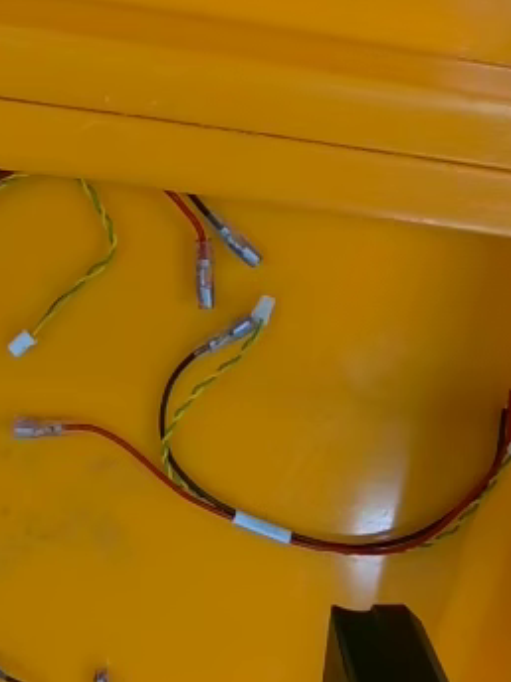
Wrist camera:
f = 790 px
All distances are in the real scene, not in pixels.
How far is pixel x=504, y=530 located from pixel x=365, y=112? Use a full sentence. The vector from pixel x=504, y=530 to pixel x=365, y=112 has a length of 18 cm.
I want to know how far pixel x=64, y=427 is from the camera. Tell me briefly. The camera sees pixel x=64, y=427 at a depth of 26 cm.
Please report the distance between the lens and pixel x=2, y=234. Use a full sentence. From the viewpoint of this photo, pixel x=2, y=234 is 23 cm away.
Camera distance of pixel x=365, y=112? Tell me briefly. The distance between the lens and pixel x=365, y=112 is 17 cm.
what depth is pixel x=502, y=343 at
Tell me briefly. From the lens, pixel x=502, y=343 is about 27 cm away.
